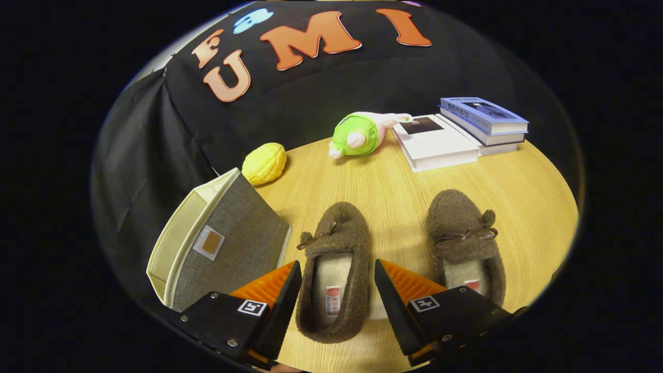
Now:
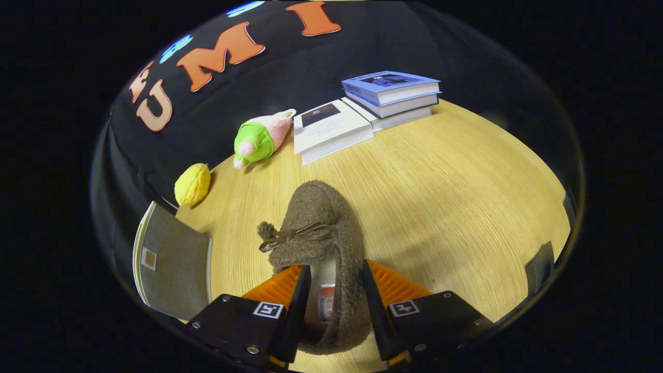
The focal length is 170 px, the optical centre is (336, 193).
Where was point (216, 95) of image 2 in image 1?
[303, 80]
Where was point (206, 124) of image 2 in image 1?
[288, 106]
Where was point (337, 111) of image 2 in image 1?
[440, 127]
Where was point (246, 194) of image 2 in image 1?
[342, 187]
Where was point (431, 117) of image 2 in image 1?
[516, 152]
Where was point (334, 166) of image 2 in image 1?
[447, 179]
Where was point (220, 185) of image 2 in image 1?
[300, 170]
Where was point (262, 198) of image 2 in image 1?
[367, 195]
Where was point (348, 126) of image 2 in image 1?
[460, 145]
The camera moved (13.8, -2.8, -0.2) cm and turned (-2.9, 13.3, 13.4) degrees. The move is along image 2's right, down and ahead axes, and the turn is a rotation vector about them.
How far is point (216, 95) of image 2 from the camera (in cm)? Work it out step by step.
In image 1: (303, 80)
Lens distortion: too large to triangulate
Depth by eye: about 43.4 cm
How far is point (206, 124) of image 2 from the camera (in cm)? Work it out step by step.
In image 1: (288, 106)
Lens distortion: too large to triangulate
Depth by eye: about 51.4 cm
